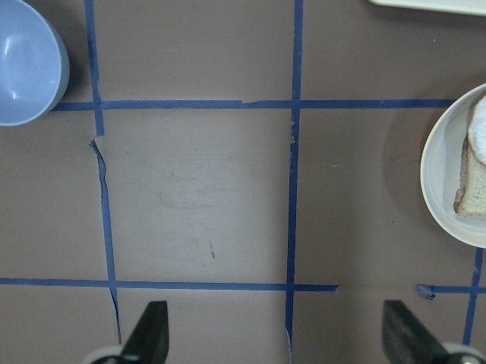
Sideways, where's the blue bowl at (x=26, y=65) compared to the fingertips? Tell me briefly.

Probably 0.272 metres to the left.

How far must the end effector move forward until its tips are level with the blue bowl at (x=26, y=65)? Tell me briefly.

I'd say 0.272 metres.

